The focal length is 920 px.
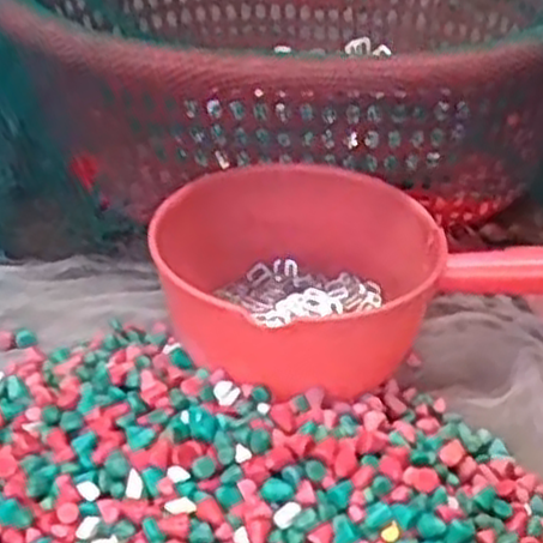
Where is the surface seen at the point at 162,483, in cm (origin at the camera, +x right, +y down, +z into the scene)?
(-6.1, 12.0, 52.5)

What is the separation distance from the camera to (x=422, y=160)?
2.235 feet

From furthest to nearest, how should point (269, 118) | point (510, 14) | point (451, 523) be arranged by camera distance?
point (510, 14), point (269, 118), point (451, 523)

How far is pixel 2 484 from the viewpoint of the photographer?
558 millimetres

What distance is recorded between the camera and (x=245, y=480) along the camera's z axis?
0.519 metres

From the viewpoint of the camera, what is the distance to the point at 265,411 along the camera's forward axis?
22.36 inches

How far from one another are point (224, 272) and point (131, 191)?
4.28 inches

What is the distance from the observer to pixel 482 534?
50.2cm

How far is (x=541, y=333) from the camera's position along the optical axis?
615mm

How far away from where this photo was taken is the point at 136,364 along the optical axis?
62.3 centimetres

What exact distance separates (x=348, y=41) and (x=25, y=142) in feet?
1.251

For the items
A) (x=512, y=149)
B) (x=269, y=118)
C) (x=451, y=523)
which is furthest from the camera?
(x=512, y=149)

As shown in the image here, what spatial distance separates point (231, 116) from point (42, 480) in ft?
0.866

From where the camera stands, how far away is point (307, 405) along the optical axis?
0.575m

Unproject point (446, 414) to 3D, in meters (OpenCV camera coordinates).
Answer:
(0.118, 0.096, 0.608)

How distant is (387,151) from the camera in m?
0.673

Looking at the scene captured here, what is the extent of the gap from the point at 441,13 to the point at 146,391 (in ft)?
1.727

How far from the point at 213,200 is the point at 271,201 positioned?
0.045 metres

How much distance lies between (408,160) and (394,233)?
2.50 inches

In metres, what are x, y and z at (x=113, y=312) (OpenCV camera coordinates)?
(-0.117, 0.031, 0.709)

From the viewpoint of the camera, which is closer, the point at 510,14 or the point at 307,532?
the point at 307,532

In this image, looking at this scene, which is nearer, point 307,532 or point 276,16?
point 307,532
